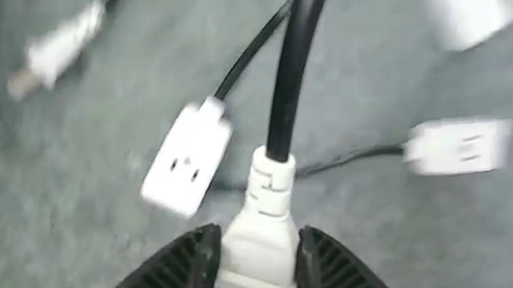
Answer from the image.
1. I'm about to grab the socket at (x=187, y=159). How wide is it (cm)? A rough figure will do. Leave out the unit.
3
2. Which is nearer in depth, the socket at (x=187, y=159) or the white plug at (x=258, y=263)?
white plug
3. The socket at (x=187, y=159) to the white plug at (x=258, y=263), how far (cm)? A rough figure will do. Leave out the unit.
12
